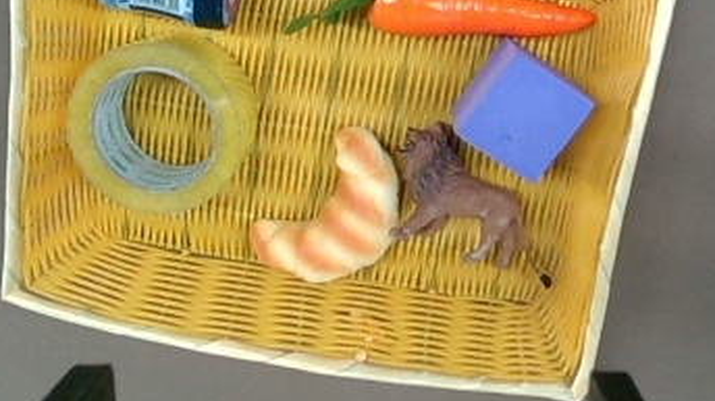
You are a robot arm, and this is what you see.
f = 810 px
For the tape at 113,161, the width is 5 in.
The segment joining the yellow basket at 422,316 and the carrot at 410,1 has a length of 9 in.
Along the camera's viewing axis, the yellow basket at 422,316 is 22 in out.
